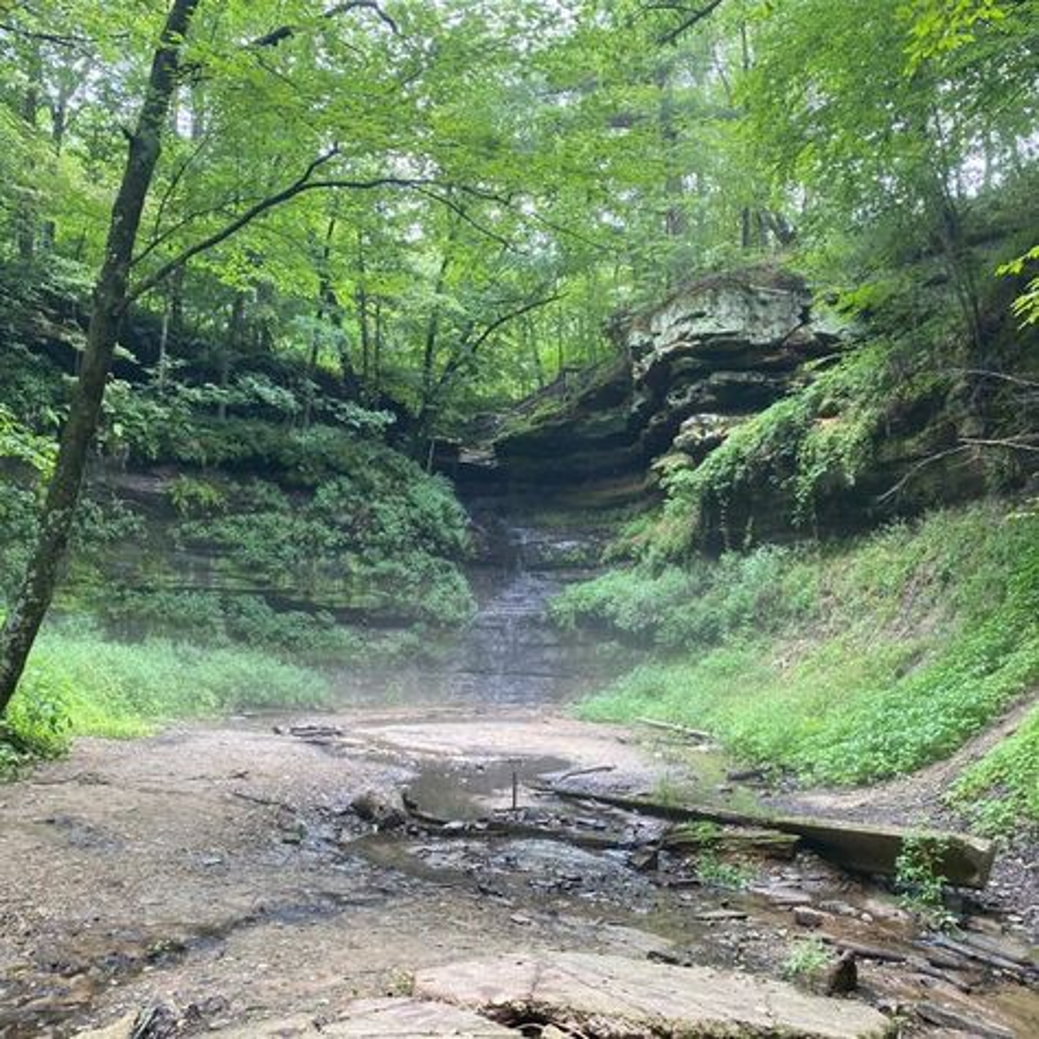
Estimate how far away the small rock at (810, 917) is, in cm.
575.0
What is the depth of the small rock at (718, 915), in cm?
572.3
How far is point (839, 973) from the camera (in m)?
4.402
